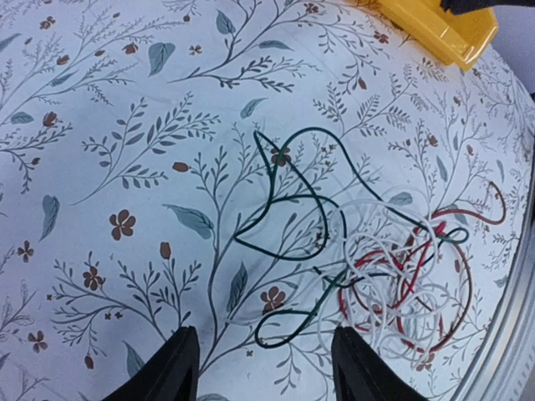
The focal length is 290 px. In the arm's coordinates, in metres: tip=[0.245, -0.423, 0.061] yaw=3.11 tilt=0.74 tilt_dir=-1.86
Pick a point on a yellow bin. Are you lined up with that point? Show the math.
Yellow bin: pixel (457, 39)
Spot straight below the gripper: (241, 316)
Error right in the image ≈ 0.201 m
Error up in the image ≈ 0.233 m
Image right, in the arm's axes = (cos(yaw), sin(yaw)) = (cos(3.11), sin(3.11)) = (-1.000, 0.032)
Image up, in the arm's axes = (-sin(yaw), cos(yaw)) = (-0.032, -1.000)
Move = error right × image right + error up × image up = 0.201 × (-1.000, 0.032) + 0.233 × (-0.032, -1.000) = (-0.208, -0.227) m
Goal = tip + move = (0.245, -0.423) + (-0.208, -0.227) = (0.037, -0.650) m
Length of the move = √((-0.208)² + (-0.227)²) = 0.308 m
Lined up (within 0.02 m)? 0.308 ≥ 0.02, so no
